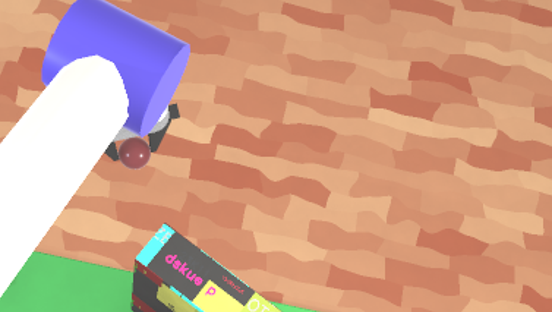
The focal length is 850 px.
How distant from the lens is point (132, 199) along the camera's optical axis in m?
2.04

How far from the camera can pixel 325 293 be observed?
6.681ft

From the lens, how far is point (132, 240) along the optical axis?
2.00 meters

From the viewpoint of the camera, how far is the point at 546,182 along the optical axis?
2255 millimetres

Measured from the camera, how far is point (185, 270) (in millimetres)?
960

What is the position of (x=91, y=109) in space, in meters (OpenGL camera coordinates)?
(-0.162, 0.041, -0.742)

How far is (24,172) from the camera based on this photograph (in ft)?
2.23

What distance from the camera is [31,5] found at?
219.6 cm

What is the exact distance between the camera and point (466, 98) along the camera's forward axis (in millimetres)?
2310

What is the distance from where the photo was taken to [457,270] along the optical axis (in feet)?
6.95
